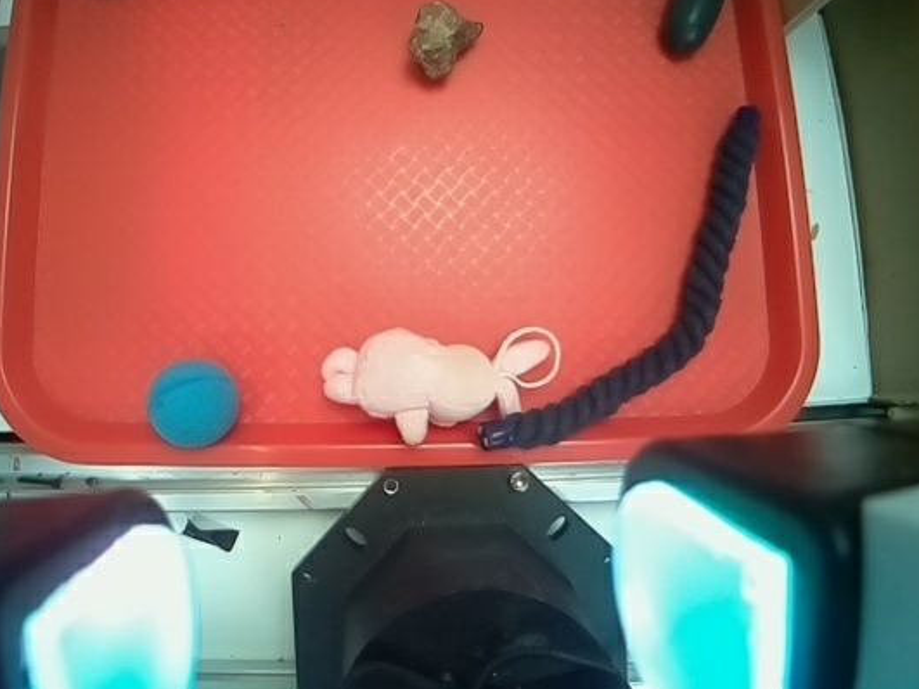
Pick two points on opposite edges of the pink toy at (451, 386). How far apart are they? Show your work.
Real span ≈ 10.4 cm
Edge pixels: (324, 388), (544, 385)
Span in the image = √((544 − 324)² + (388 − 385)²) = 220 px
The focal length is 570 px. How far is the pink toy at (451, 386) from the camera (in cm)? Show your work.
Depth = focal length × real span / span in the image = 570 × 10.4 / 220 = 26.9 cm
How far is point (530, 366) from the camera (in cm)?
27.2
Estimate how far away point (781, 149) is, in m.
0.285
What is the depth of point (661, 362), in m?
0.273
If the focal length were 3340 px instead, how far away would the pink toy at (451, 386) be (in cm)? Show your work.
Depth = focal length × real span / span in the image = 3340 × 10.4 / 220 = 157.9 cm
